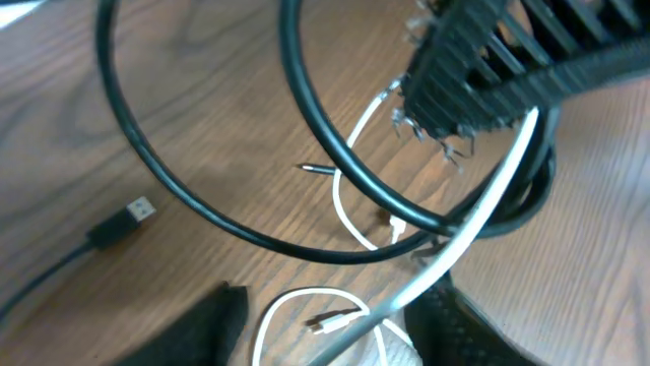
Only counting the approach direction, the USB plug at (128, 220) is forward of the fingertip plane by 11.1 cm.
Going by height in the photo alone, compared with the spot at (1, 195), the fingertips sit lower.
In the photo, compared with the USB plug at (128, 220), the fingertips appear lower.
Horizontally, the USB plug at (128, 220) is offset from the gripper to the left.
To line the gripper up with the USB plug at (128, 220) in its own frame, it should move 13.0 cm to the left and 4.4 cm down.
